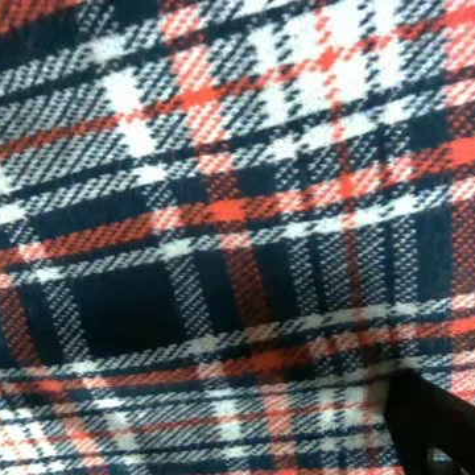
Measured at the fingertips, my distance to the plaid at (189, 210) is 4.4 cm.
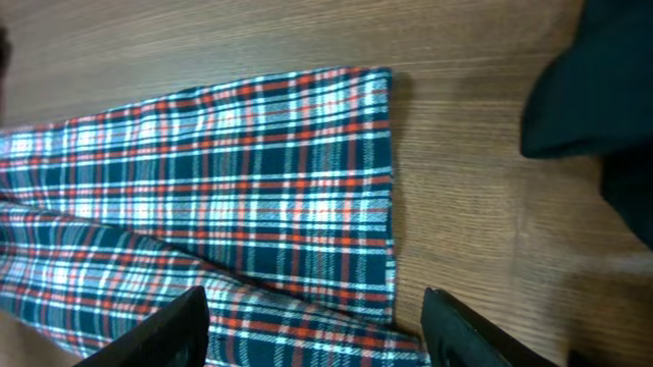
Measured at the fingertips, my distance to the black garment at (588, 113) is 11.7 cm.
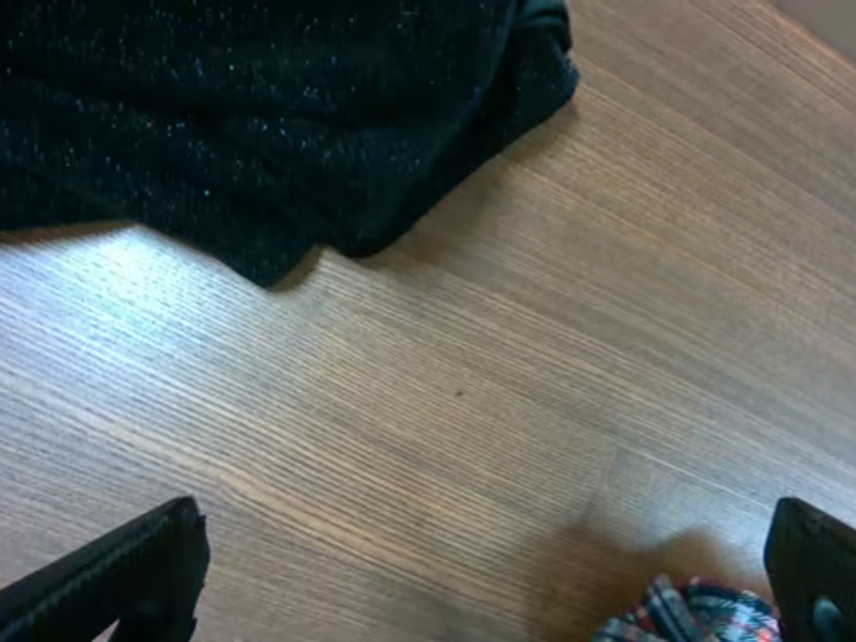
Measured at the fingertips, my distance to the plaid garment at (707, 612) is 24.5 cm.
